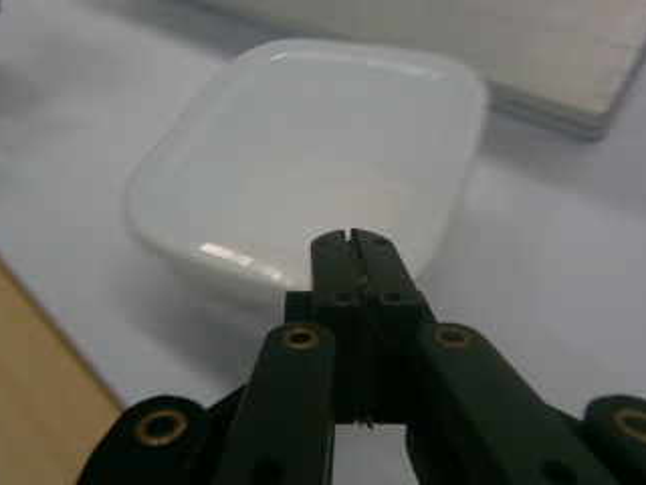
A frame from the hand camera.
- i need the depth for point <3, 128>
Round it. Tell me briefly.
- It's 0.30 metres away.
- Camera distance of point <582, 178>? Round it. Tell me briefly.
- 0.22 metres, roughly.
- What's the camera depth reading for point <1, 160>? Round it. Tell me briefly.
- About 0.28 metres.
